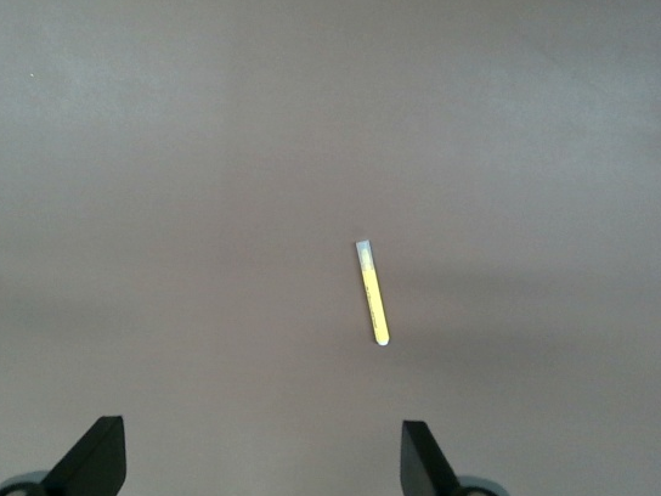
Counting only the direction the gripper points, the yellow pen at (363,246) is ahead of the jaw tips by 39.8 cm.
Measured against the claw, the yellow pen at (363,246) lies right.
